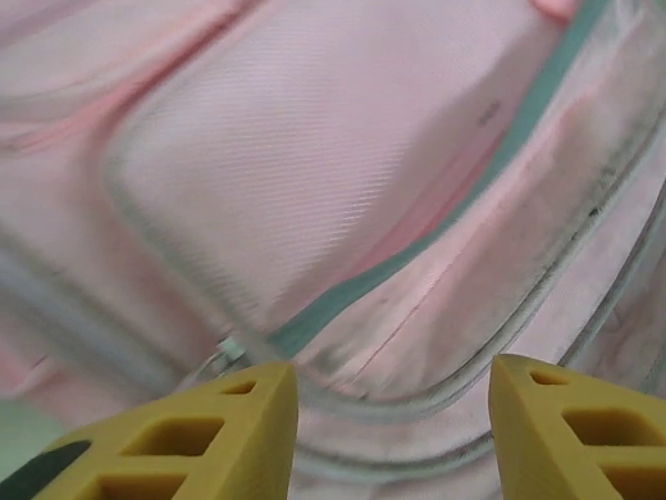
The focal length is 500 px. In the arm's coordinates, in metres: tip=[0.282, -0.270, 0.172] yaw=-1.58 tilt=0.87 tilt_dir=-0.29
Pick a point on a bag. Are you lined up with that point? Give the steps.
Bag: pixel (361, 141)
Where the gripper would land if it went straight down: (315, 383)
Offset right in the picture ≈ 0.012 m
Offset up in the picture ≈ 0.087 m
Picture right, in the arm's axes = (cos(yaw), sin(yaw)) = (cos(-1.58), sin(-1.58)) = (-0.009, -1.000)
Picture up, in the arm's axes = (-sin(yaw), cos(yaw)) = (1.000, -0.009)
Move = offset right × picture right + offset up × picture up = 0.012 × (-0.009, -1.000) + 0.087 × (1.000, -0.009) = (0.087, -0.013) m
Target = tip + move = (0.282, -0.270) + (0.087, -0.013) = (0.369, -0.283) m
Distance to move = √(0.087² + (-0.013)²) = 0.088 m
Lined up (within 0.02 m)? 0.088 ≥ 0.02, so no
